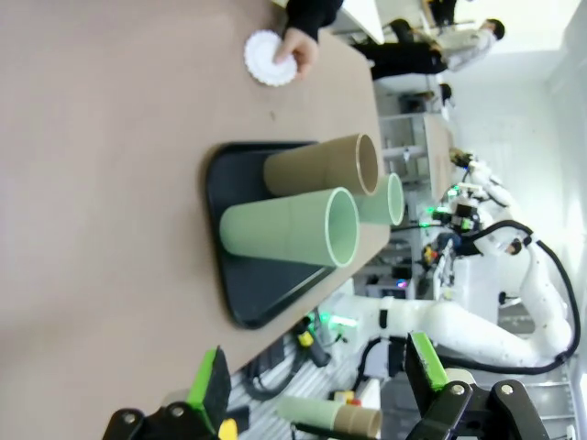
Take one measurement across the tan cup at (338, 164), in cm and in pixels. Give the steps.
Actual size ≈ 17.2 cm
Endpoints: (264, 165), (379, 164)
Size in the image = √((379 − 264)² + (165 − 164)²) = 115 px
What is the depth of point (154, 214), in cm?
34.5
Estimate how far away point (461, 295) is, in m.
2.189
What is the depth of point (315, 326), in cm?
91.7
